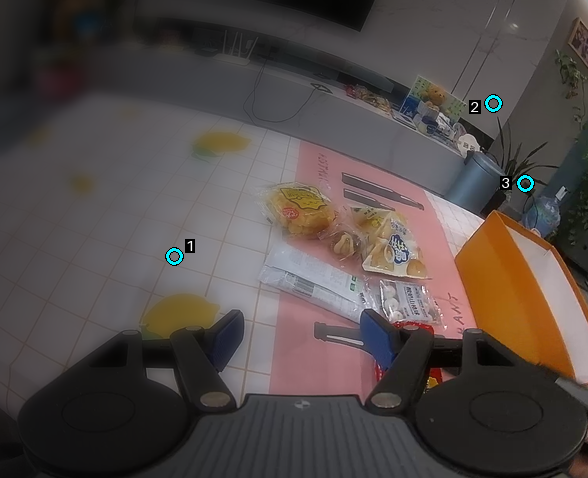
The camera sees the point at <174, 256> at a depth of 0.275 metres.
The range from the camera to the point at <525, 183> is 1.772 metres.
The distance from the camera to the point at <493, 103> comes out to 1.426 metres.
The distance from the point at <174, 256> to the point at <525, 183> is 2.529 metres.
